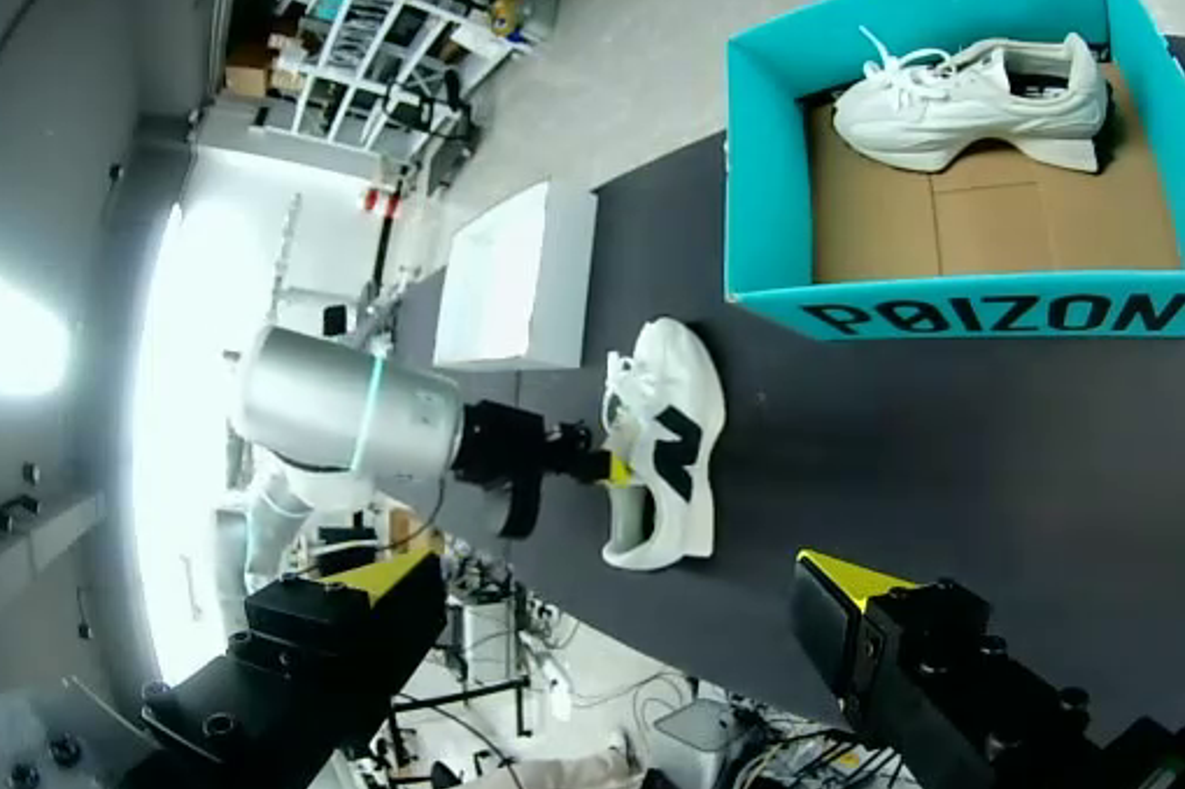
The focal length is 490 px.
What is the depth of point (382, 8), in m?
2.300
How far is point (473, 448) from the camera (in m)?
0.403
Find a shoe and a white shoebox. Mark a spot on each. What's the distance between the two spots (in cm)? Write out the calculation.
Shoe: pixel (666, 396), depth ≈ 54.2 cm
White shoebox: pixel (515, 285), depth ≈ 92.6 cm
Difference in the image plane ≈ 32.8 cm
Depth difference = 92.6 - 54.2 = 38.4 cm
Total distance = √(difference in the image plane² + depth difference²) = √(32.8² + 38.4²) = 50.5 cm
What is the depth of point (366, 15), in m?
2.326
